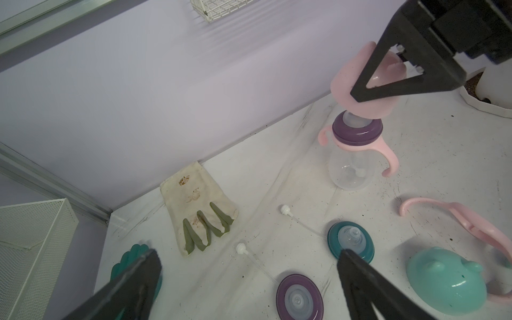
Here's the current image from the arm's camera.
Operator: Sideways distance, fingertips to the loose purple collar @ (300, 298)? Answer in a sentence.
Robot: The side offset from the fingertips to the loose purple collar @ (300, 298) works out to 0.070 metres to the right.
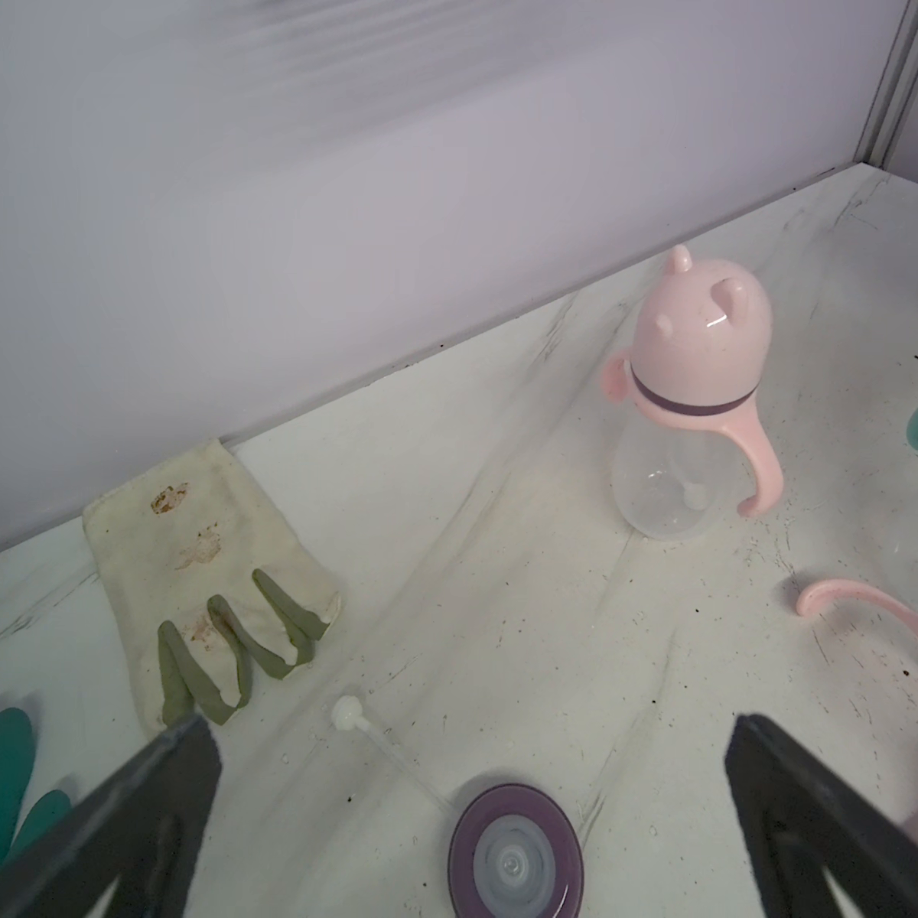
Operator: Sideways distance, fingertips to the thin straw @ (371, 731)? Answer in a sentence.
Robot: The side offset from the fingertips to the thin straw @ (371, 731) works out to 0.068 metres to the left.
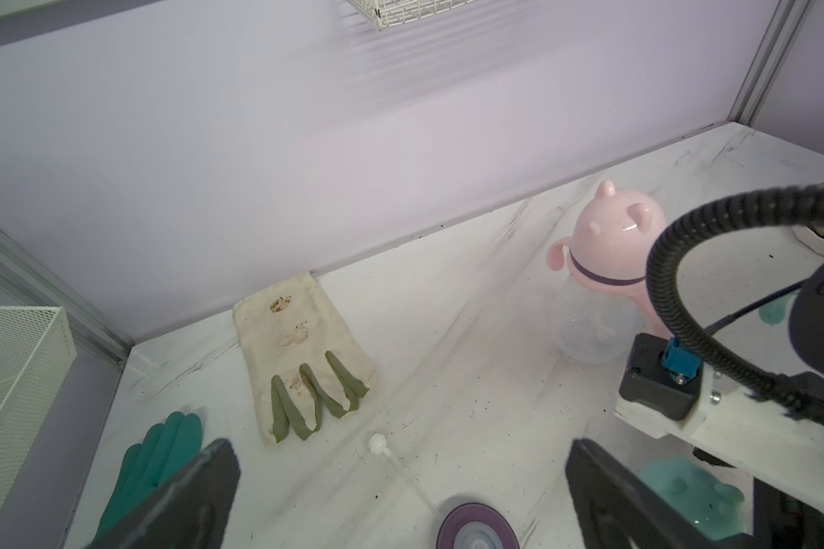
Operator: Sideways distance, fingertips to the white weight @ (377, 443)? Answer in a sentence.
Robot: The side offset from the fingertips to the white weight @ (377, 443) works out to 0.031 metres to the left.
